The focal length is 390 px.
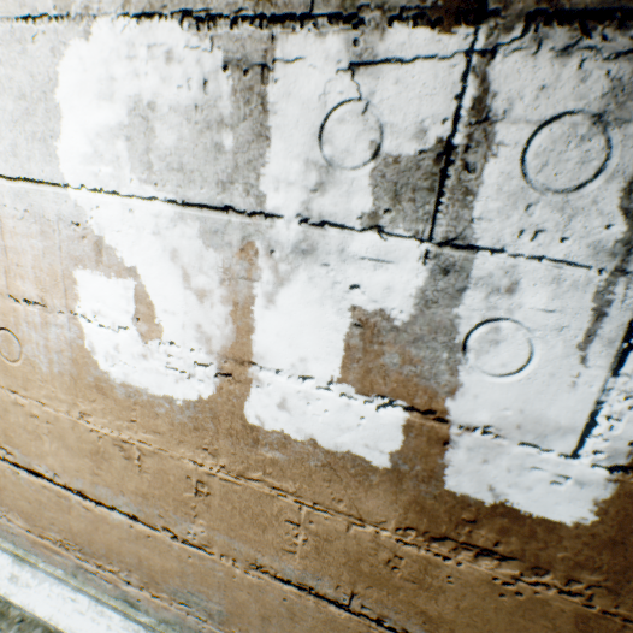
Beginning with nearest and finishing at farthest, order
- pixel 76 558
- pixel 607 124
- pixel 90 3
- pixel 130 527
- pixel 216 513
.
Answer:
pixel 607 124, pixel 90 3, pixel 216 513, pixel 130 527, pixel 76 558

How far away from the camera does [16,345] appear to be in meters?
1.10

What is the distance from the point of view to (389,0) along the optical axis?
0.59 metres

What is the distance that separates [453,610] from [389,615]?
16 centimetres

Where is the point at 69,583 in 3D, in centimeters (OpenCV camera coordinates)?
(-93, 99, 140)

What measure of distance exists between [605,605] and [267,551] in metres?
0.75

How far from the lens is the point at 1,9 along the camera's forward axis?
0.77 metres

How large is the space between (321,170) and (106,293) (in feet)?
2.05

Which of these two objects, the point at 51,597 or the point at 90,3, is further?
the point at 51,597

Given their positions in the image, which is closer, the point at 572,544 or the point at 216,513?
the point at 572,544

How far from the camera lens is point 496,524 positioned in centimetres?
83

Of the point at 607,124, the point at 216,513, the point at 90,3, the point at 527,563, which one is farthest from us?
the point at 216,513

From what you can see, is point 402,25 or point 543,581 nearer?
point 402,25

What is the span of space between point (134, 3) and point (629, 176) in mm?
895

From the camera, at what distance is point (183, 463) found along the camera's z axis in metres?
1.05

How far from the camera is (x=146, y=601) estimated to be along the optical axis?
1314mm

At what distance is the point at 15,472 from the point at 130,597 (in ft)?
1.98

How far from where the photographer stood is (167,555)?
120 cm

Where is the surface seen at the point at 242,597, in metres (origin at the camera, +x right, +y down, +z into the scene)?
(-0.23, 0.83, 1.15)

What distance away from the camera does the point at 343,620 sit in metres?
1.05

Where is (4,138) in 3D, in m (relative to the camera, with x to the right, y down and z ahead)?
(-0.76, -0.43, 0.88)

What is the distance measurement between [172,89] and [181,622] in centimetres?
159

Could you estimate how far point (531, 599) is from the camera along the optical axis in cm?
86
